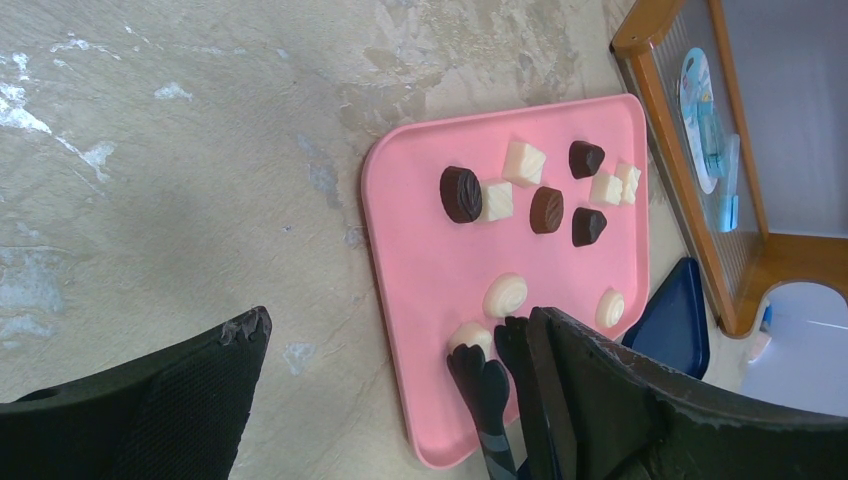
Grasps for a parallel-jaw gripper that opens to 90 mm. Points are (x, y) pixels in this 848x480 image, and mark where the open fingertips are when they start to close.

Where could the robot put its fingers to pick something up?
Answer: [[593, 337], [620, 279]]

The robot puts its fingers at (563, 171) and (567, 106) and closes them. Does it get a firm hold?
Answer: No

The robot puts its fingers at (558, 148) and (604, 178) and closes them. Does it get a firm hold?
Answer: No

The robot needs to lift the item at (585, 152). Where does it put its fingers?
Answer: [[579, 127], [579, 190]]

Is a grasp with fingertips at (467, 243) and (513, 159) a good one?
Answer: No

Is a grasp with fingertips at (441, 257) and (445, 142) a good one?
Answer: No

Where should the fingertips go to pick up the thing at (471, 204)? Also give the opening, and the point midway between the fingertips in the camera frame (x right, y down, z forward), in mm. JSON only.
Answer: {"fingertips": [[471, 237], [473, 154]], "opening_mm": 53, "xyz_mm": [27, -31, 278]}

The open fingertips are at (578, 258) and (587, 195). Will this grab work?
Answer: Yes

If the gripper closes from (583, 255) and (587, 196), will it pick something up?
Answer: Yes

